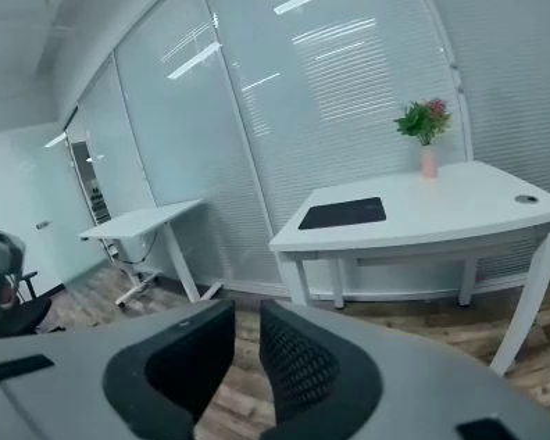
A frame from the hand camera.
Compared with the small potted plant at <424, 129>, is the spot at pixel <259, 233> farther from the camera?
Yep
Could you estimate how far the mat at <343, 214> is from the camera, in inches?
27.0 inches
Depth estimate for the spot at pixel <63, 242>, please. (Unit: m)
2.281 meters
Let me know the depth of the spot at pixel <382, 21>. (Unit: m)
0.674 meters
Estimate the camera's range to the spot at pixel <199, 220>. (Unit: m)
1.601 meters
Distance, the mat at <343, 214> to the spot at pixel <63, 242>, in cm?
377.0 centimeters
